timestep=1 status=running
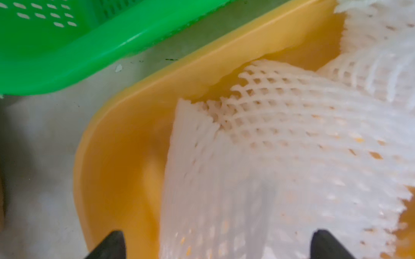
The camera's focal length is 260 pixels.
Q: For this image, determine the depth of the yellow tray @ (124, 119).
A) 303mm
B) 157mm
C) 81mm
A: B) 157mm
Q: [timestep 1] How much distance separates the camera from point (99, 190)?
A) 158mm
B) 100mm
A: A) 158mm
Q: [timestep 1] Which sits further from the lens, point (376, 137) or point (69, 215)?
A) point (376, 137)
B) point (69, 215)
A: B) point (69, 215)
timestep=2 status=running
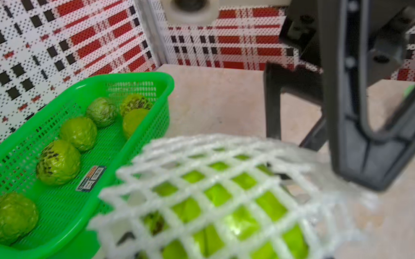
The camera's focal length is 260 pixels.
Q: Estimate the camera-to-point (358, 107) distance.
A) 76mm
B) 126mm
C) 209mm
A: A) 76mm
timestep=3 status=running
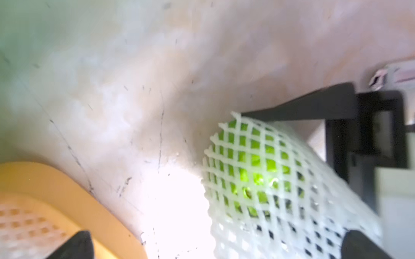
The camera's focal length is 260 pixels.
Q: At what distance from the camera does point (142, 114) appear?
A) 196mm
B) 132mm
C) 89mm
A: A) 196mm
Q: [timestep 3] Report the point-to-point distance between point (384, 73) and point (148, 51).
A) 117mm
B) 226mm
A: B) 226mm
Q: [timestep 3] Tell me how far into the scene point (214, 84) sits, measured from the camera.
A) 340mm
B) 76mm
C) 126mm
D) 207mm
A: D) 207mm
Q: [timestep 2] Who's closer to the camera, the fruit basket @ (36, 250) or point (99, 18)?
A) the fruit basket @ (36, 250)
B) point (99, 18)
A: A) the fruit basket @ (36, 250)
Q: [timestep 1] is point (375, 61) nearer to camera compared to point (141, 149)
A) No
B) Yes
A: B) Yes
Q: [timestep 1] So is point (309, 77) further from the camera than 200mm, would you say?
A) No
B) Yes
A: A) No
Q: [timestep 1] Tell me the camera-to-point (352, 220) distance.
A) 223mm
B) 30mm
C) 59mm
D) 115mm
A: D) 115mm
